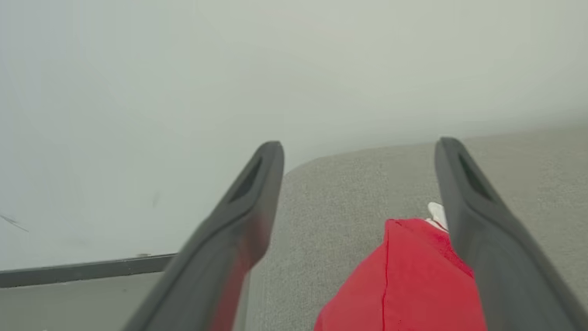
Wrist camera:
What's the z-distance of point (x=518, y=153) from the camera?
0.373 m

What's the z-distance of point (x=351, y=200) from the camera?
0.363 m

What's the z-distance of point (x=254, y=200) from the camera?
0.088 m

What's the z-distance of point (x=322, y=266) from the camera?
0.320 m

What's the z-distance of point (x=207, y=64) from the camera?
0.522 m

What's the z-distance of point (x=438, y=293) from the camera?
0.183 m

